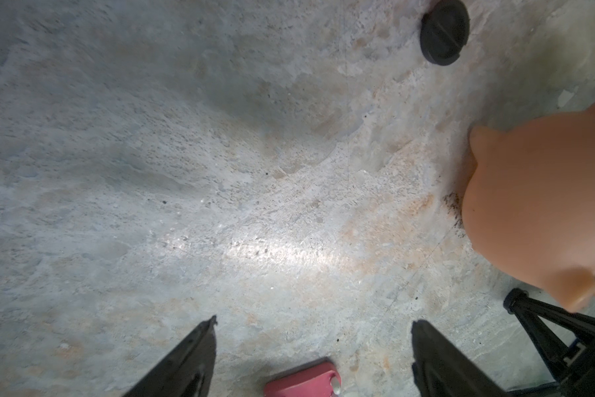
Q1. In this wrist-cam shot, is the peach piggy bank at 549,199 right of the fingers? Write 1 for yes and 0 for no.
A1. 1

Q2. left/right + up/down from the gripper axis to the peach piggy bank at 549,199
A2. 142 mm right, then 30 mm up

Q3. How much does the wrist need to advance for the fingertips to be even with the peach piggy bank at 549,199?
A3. about 56 mm

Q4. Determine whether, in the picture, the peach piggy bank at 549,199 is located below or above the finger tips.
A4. above

